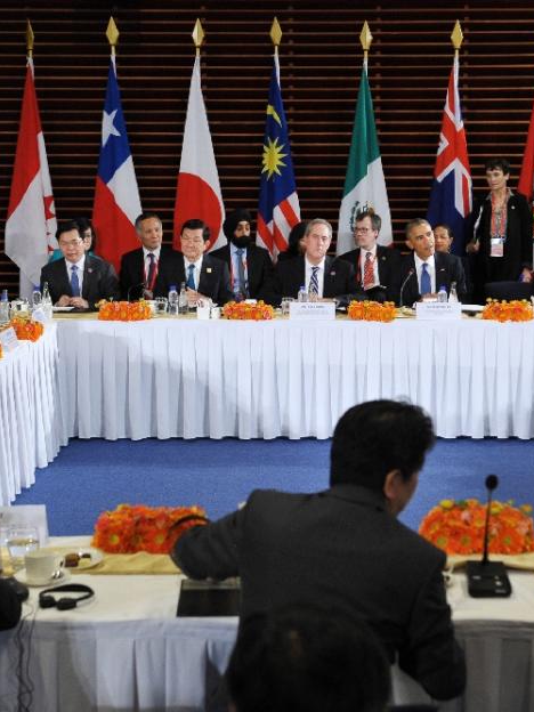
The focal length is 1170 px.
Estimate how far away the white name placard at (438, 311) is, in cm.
655.5
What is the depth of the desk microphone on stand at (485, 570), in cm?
275.6
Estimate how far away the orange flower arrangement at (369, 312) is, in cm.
655.1
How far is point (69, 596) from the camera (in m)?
2.697
